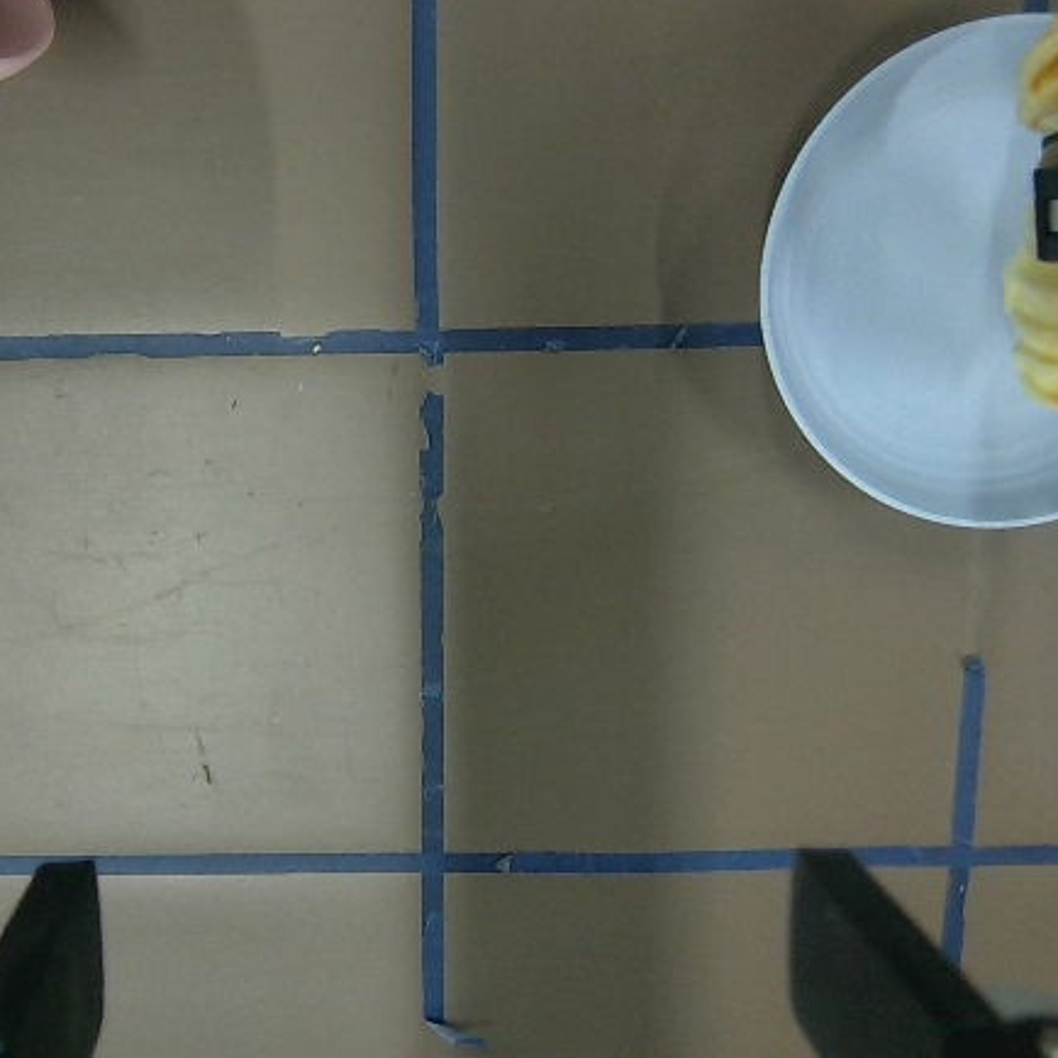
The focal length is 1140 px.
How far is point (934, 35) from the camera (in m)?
0.454
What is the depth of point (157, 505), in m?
0.503
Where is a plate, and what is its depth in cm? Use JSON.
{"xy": [903, 210], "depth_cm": 46.5}
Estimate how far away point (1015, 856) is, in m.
0.524
